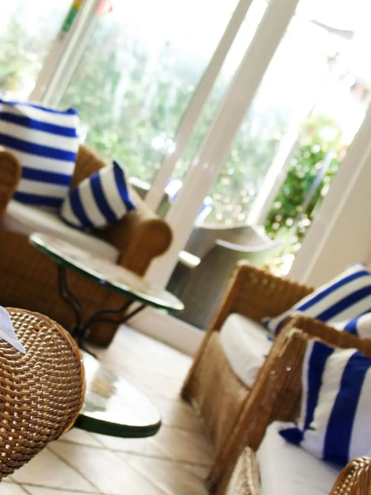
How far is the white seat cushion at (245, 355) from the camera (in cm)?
296.9
